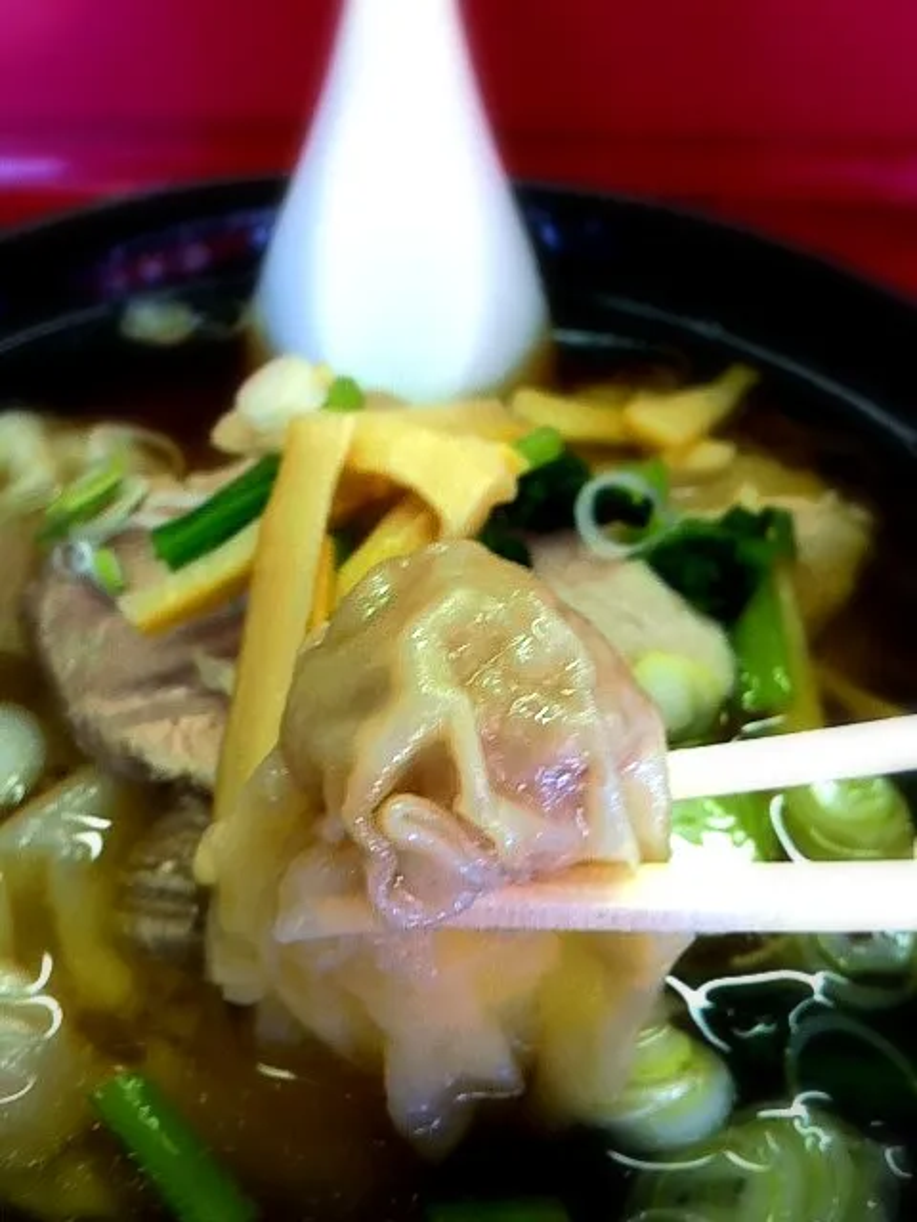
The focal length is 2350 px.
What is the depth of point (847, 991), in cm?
31.4
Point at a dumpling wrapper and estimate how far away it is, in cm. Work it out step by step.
Pixel: (440, 823)
Edge pixels: (400, 1127), (497, 560)
Span in the image = sqrt((497 - 400)**2 + (1127 - 560)**2) = 575 px
True span ~ 6.5 cm
Distance = focal length * true span / span in the image = 2350 * 6.5 / 575 = 26.6 cm
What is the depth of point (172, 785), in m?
0.333
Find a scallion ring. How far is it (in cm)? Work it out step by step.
Pixel: (602, 531)
Edge pixels: (577, 529), (665, 501)
Span in the image = sqrt((665 - 577)**2 + (529 - 501)**2) = 92 px
True span ~ 1.4 cm
Distance = focal length * true span / span in the image = 2350 * 1.4 / 92 = 35.8 cm
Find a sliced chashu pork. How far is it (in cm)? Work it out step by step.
Pixel: (134, 667)
Edge pixels: (115, 545), (184, 781)
Span in the image = sqrt((184 - 115)**2 + (781 - 545)**2) = 246 px
True span ~ 3.6 cm
Distance = focal length * true span / span in the image = 2350 * 3.6 / 246 = 34.4 cm
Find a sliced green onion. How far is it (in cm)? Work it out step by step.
Pixel: (169, 1152)
Edge pixels: (106, 1083), (232, 1221)
Span in the image = sqrt((232 - 106)**2 + (1221 - 1083)**2) = 187 px
True span ~ 2.3 cm
Distance = focal length * true span / span in the image = 2350 * 2.3 / 187 = 28.9 cm
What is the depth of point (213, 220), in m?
0.397
